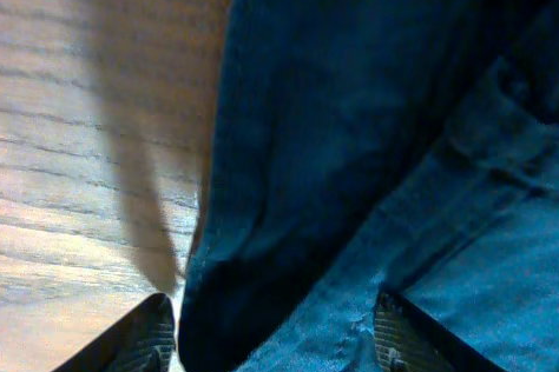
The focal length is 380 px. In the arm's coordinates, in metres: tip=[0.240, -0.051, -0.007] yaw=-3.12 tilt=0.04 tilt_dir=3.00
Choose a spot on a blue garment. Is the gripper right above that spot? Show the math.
Blue garment: at (429, 174)
Spot straight below the gripper: (269, 297)
Gap right in the picture ≈ 0.036 m
Gap up in the picture ≈ 0.035 m
Picture right, in the arm's axes = (cos(yaw), sin(yaw)) = (cos(-3.12), sin(-3.12)) = (-1.000, -0.022)
Picture up, in the arm's axes = (-sin(yaw), cos(yaw)) = (0.022, -1.000)
Move = gap right * picture right + gap up * picture up = 0.036 * (-1.000, -0.022) + 0.035 * (0.022, -1.000) = (-0.035, -0.036) m
Target = tip + move = (0.240, -0.051) + (-0.035, -0.036) = (0.205, -0.087) m
Length of the move = sqrt((-0.035)^2 + (-0.036)^2) = 0.050 m
Lined up (within 0.02 m)? 0.050 >= 0.02, so no
